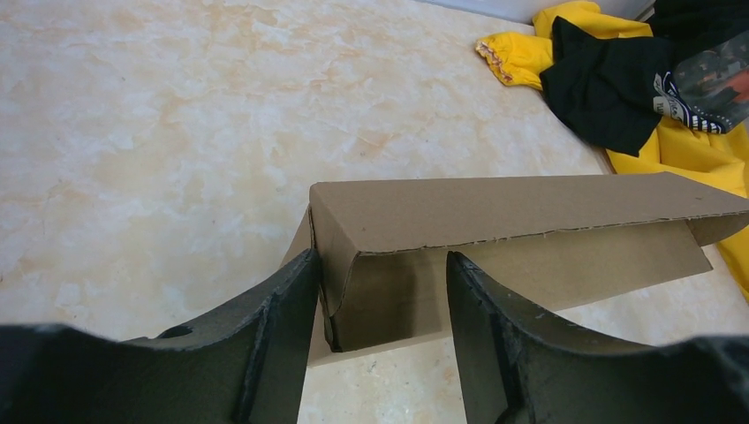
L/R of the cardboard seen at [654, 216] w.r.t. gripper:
Right
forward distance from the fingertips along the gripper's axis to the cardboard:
3.9cm
